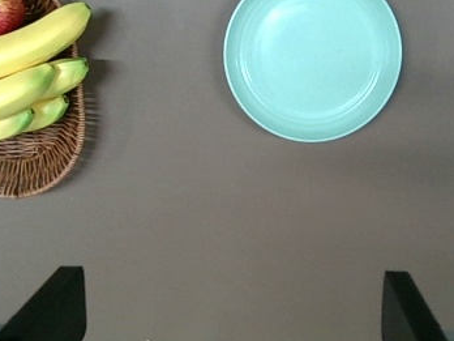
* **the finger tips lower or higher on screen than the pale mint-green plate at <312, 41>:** lower
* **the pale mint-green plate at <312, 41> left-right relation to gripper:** right
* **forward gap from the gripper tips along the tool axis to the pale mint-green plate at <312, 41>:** 16.9 in
